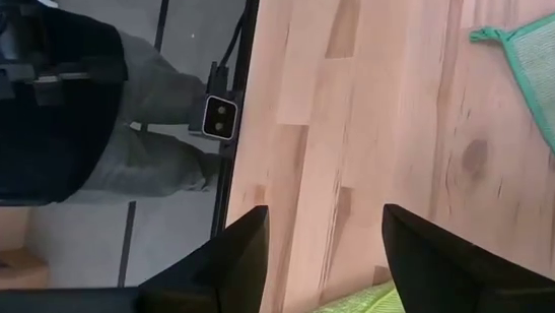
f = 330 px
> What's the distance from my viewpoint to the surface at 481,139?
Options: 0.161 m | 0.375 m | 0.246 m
0.246 m
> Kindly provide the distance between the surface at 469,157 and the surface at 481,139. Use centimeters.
1.6 cm.
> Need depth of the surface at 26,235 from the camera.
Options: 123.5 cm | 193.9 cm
193.9 cm
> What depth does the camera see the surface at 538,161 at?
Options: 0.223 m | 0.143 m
0.223 m
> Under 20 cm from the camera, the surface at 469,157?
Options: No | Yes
No
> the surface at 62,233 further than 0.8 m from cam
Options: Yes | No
Yes
